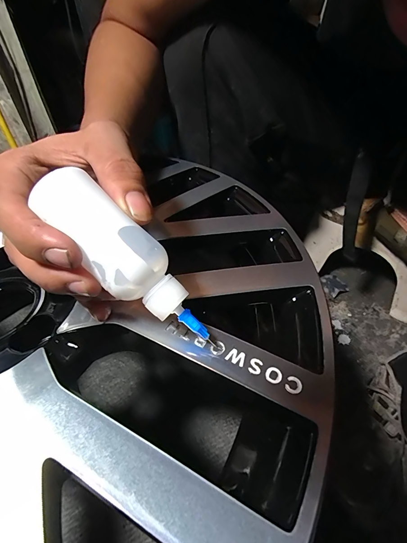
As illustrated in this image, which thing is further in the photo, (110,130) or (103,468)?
(110,130)

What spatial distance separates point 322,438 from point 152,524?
69 mm

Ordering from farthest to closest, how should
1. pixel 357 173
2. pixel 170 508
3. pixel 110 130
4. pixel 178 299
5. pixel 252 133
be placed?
pixel 357 173
pixel 252 133
pixel 110 130
pixel 178 299
pixel 170 508

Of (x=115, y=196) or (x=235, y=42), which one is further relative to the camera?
(x=235, y=42)

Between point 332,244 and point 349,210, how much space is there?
0.197 m

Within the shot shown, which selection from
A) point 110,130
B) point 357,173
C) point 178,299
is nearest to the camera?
point 178,299

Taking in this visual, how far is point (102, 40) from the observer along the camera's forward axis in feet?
0.975

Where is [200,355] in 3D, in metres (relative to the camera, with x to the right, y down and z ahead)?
(-0.002, 0.042, 0.141)

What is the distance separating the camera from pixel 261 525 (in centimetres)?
9.6

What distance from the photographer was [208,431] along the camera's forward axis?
31.2cm

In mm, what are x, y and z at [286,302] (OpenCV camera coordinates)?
(52, 20, 177)

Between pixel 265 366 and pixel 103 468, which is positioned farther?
pixel 265 366

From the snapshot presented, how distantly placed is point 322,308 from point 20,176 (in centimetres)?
17.4

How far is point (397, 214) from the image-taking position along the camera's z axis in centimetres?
47.6

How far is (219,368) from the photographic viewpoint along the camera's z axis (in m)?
0.136

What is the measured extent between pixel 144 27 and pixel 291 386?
1.177 feet

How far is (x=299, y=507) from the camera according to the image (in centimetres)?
10.0

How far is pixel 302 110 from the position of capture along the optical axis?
337 mm

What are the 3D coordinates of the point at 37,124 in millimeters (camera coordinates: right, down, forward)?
(-278, -245, 475)

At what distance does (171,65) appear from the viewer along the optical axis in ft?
1.050

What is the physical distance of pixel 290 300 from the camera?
176 mm

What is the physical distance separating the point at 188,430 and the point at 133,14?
438mm

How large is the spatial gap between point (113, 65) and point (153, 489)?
1.111ft
